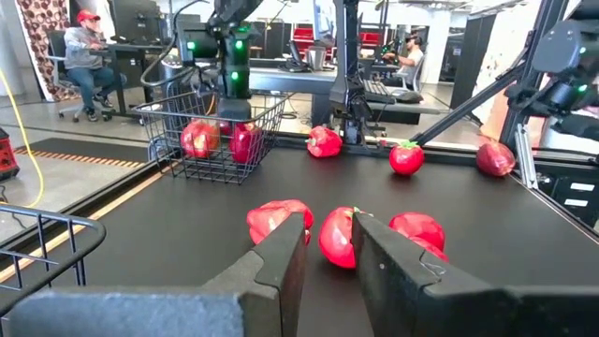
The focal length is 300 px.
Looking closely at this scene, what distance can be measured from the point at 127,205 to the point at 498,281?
0.510 m

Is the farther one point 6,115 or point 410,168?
point 6,115

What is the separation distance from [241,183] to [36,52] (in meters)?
5.180

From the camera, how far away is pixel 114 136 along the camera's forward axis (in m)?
3.579

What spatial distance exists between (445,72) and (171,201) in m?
4.545

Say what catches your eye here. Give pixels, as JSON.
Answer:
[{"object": "table", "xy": [281, 213]}]

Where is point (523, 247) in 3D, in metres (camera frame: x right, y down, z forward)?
(0.305, 0.105, 0.413)

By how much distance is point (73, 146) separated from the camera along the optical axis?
3.221 meters

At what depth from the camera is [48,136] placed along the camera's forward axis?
136.23 inches

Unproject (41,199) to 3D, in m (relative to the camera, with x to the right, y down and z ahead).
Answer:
(-1.908, 0.207, 2.196)

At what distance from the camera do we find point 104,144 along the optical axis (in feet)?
10.918

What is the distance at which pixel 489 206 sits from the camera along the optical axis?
1.705 feet

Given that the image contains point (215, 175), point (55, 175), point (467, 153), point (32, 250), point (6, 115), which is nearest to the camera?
point (32, 250)

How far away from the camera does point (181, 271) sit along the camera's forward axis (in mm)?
329

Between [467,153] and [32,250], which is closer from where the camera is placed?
[32,250]

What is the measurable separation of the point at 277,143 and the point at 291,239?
69.8 centimetres

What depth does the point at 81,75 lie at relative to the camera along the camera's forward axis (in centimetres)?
389.4

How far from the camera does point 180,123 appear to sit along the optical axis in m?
0.594
